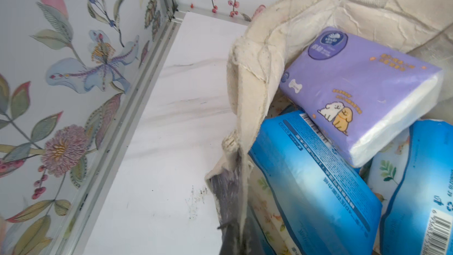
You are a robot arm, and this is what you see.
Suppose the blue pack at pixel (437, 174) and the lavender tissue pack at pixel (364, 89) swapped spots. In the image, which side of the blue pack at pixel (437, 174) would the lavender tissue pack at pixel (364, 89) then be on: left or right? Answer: right
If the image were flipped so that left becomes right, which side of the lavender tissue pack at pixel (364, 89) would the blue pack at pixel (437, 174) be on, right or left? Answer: left
